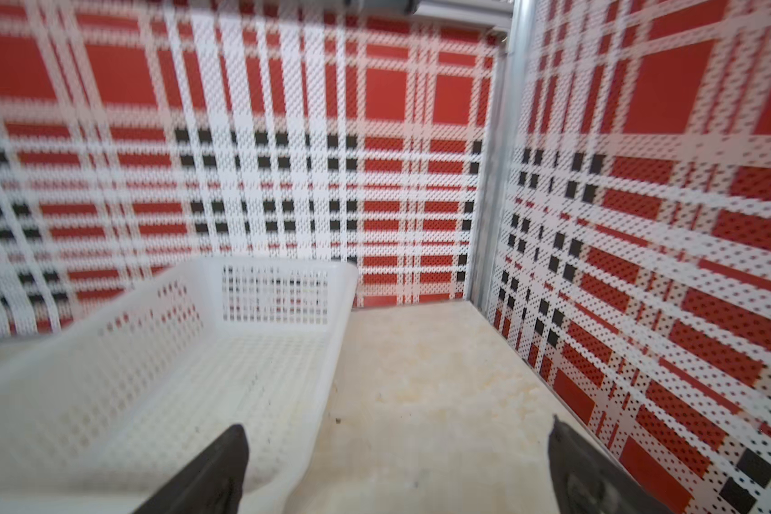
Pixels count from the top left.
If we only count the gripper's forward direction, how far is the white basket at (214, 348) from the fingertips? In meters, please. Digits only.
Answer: 0.281
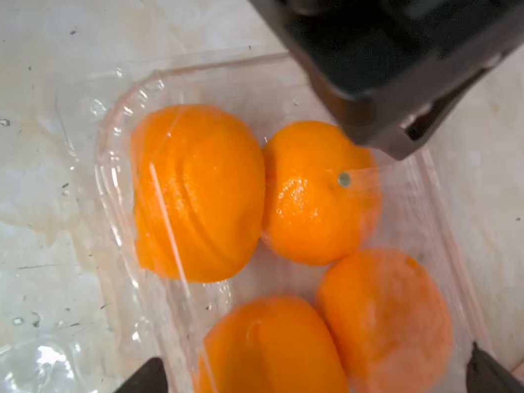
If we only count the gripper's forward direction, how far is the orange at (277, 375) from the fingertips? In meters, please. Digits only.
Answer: 0.034
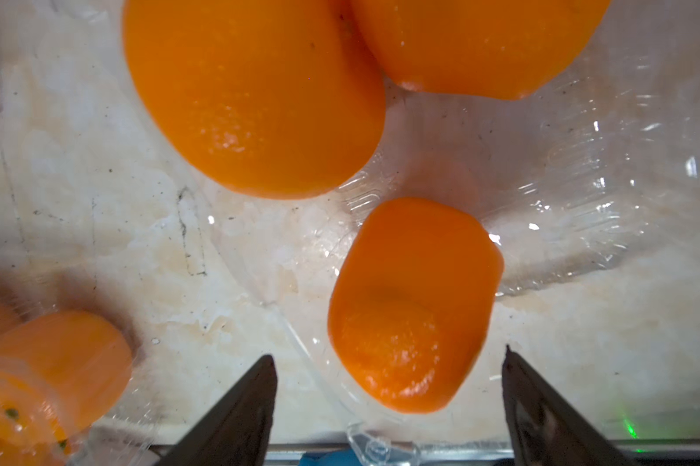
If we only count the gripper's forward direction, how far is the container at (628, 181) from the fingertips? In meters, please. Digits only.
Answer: 0.064
